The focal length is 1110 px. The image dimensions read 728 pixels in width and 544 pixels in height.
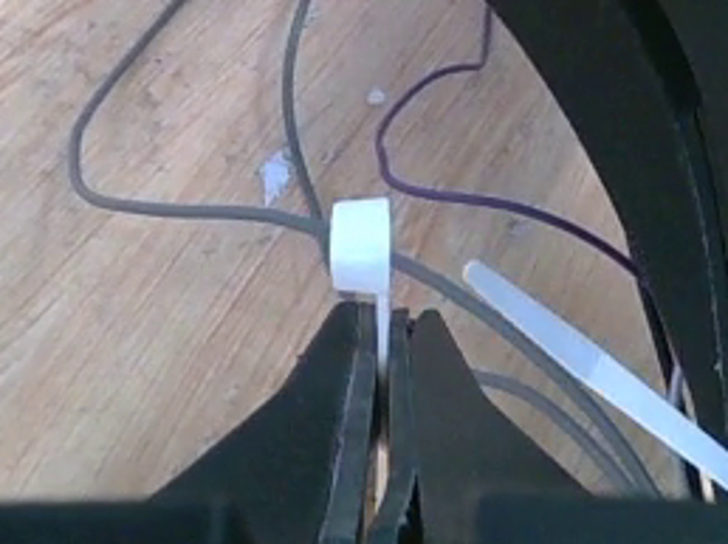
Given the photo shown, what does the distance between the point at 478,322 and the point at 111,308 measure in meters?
0.087

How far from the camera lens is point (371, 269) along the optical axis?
13.8 centimetres

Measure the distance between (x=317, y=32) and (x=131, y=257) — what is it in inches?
3.26

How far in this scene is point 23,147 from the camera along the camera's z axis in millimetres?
292

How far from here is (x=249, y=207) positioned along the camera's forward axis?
0.906 feet

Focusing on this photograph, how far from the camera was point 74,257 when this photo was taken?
274 millimetres

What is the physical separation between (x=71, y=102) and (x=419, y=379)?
21.1cm

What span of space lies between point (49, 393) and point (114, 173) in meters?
0.061

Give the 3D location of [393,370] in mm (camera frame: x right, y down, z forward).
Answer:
(3, 10, 117)

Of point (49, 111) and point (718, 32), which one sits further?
point (49, 111)

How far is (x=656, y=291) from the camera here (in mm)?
159

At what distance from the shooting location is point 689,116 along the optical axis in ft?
0.465

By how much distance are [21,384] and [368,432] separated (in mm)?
179

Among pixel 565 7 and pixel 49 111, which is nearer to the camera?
pixel 565 7

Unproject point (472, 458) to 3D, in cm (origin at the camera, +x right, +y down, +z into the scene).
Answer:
(0.9, 1.5, 9.2)

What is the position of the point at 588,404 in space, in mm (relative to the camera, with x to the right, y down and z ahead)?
(49, 29, 243)

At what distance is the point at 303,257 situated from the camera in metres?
0.269

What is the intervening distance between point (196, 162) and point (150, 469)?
82 millimetres

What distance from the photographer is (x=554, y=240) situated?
265 millimetres

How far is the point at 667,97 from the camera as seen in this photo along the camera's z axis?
0.455 feet
